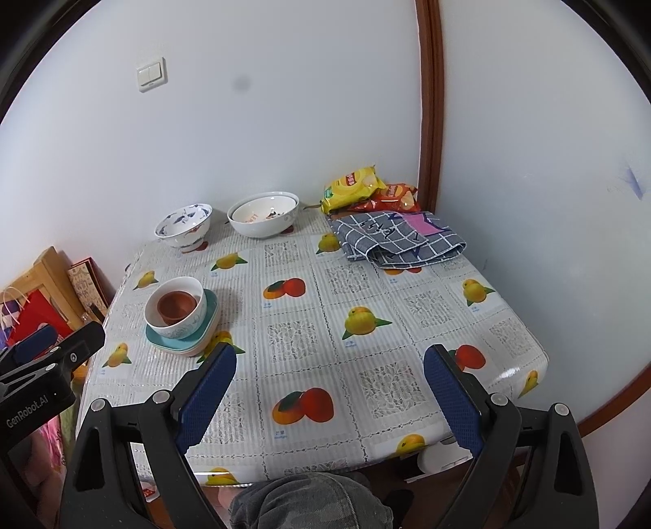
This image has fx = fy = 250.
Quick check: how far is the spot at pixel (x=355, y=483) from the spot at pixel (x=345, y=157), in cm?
76.6 centimeters.
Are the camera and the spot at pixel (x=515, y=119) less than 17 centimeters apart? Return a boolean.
False
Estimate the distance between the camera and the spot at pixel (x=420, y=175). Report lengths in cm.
76.9 centimeters.
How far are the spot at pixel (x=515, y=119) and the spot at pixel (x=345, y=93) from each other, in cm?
45.9 centimeters.
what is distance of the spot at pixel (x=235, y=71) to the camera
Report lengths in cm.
46.1 centimeters.
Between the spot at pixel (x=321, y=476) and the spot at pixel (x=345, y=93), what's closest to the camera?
The spot at pixel (x=321, y=476).
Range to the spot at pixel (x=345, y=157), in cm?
69.9 centimeters.
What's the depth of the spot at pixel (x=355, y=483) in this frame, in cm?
19.3 centimeters.
